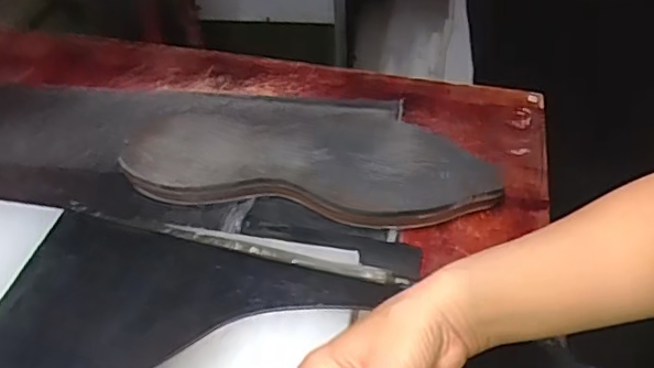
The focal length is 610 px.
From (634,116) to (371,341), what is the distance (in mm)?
1083

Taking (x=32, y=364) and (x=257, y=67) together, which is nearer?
(x=32, y=364)

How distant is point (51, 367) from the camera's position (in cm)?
37.7

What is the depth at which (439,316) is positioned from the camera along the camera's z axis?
31.1cm

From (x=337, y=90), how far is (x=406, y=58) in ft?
2.074

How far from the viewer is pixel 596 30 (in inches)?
46.56

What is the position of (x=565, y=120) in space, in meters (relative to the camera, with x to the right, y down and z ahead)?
(0.477, -0.127, 1.228)

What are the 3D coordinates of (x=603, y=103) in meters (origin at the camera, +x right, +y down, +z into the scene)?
(0.545, -0.159, 1.208)

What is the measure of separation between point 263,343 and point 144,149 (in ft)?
0.720

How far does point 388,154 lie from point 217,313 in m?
0.205

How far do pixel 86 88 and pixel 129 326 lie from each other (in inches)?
12.76

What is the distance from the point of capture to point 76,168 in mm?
551

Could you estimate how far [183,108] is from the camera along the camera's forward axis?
61.1 centimetres

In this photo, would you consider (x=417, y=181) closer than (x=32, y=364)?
No

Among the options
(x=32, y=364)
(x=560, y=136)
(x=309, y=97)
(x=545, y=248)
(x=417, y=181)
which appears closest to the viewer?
(x=545, y=248)

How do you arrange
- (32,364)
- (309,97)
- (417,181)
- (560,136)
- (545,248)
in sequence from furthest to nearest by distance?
(560,136) > (309,97) > (417,181) > (32,364) > (545,248)

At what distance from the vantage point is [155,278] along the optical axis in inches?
16.75

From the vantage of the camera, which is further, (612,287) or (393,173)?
(393,173)

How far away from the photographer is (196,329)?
39.9cm

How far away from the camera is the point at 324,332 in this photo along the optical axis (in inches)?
15.52

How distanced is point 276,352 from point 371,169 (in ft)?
0.613

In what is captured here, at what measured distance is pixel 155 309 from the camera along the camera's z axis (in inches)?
16.13

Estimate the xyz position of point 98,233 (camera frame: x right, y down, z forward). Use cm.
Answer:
(-16.6, 3.6, 44.6)
